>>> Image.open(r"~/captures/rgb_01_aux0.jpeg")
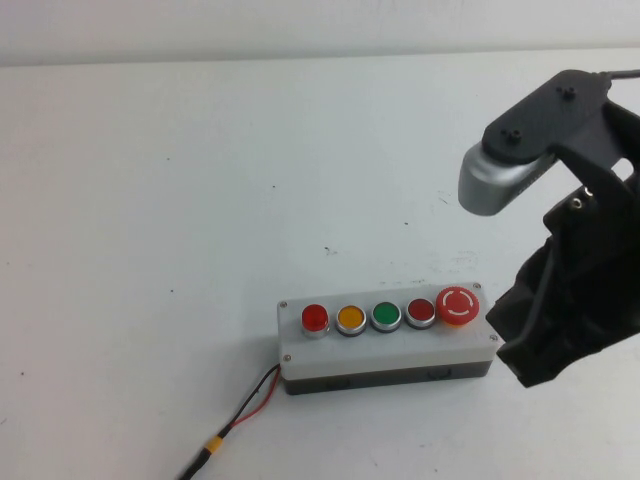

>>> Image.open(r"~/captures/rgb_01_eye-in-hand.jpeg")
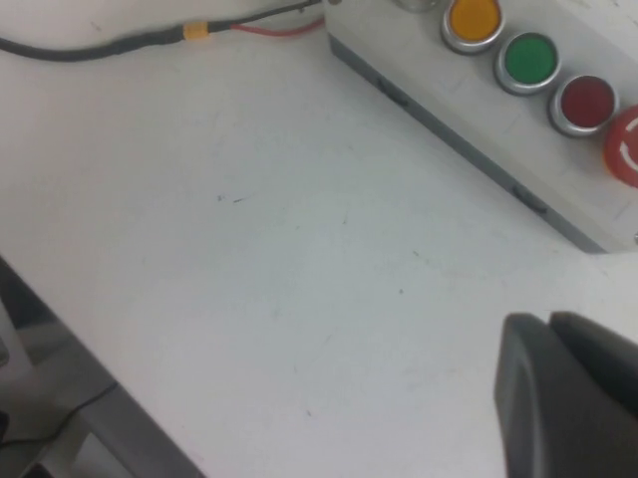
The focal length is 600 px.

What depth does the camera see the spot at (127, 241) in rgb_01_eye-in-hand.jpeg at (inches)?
15.0
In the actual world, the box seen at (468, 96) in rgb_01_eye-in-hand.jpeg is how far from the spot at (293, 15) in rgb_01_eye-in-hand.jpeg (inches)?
5.3
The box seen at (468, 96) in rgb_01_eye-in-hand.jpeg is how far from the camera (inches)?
11.8
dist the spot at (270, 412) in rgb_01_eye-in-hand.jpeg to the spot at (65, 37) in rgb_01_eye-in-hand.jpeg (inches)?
10.8
